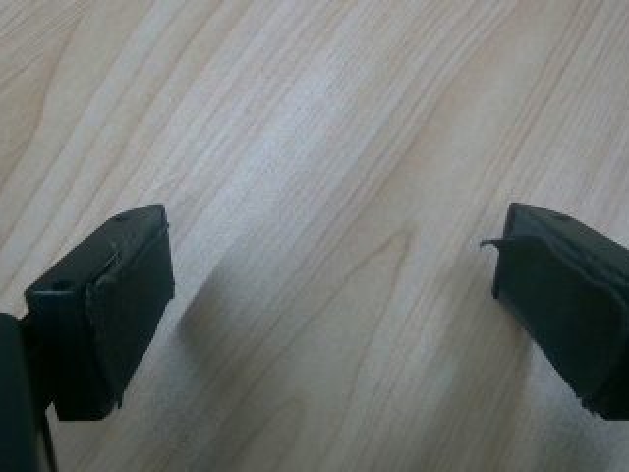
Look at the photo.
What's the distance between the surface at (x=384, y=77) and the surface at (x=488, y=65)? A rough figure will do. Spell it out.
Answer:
Thirty-one millimetres.
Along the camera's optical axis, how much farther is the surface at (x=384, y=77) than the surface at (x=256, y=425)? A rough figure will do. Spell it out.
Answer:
Thirty-two millimetres.
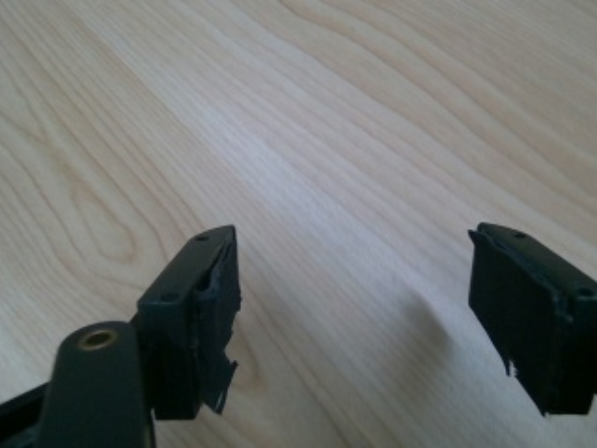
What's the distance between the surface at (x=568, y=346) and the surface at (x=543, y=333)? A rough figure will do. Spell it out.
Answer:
Four millimetres.
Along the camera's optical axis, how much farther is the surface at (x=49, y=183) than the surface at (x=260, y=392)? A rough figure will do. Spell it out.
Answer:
Twenty-four millimetres.
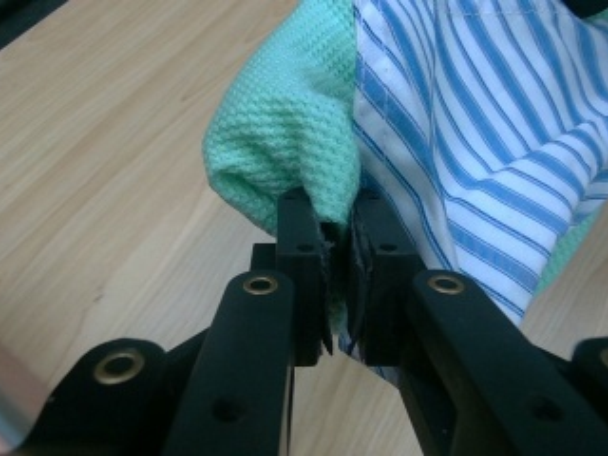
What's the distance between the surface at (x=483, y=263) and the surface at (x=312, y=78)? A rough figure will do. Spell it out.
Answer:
Sixty-one millimetres.
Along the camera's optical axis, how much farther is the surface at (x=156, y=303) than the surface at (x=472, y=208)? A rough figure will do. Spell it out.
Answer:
One hundred thirty-one millimetres.
